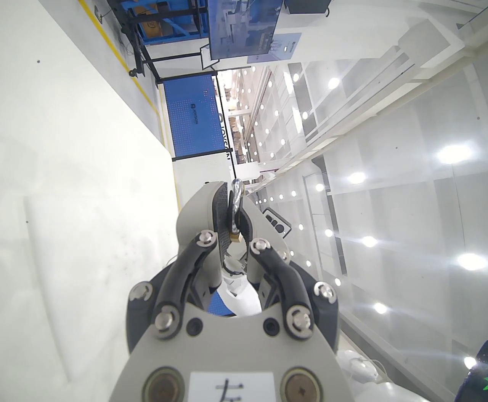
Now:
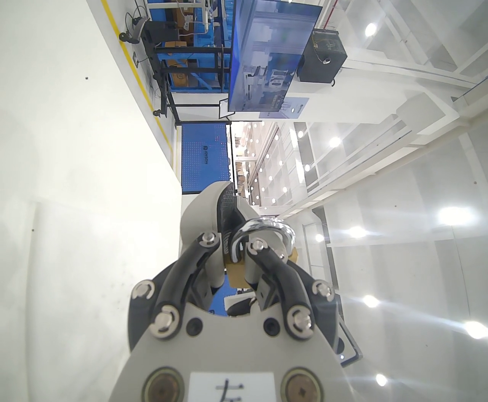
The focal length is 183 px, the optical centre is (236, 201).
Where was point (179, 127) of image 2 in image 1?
[161, 85]
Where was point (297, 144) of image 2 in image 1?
[293, 90]
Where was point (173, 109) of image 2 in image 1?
[151, 66]
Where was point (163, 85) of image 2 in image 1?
[134, 38]
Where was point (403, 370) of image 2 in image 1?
[400, 300]
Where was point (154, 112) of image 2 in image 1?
[129, 72]
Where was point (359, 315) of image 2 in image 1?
[358, 255]
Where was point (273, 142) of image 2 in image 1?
[266, 90]
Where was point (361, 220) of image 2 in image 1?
[361, 165]
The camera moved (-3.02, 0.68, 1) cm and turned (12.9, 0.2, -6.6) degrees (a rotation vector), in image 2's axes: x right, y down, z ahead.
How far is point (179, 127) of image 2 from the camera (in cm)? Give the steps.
Match in image 1: (161, 85)
Lens distortion: small
Corrected for the turn = (161, 85) rotated by (-12.9, -0.2, 6.6) degrees = (179, 129)
Parallax in y = 129 − 127 = 2 px, too small to triangulate
Estimated depth ≈ 363.3 cm
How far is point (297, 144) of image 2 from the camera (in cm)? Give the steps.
Match in image 1: (293, 90)
Lens distortion: small
Corrected for the turn = (293, 90) rotated by (-12.9, -0.2, 6.6) degrees = (296, 147)
Parallax in y = 147 − 144 = 3 px, too small to triangulate
Estimated depth ≈ 773.8 cm
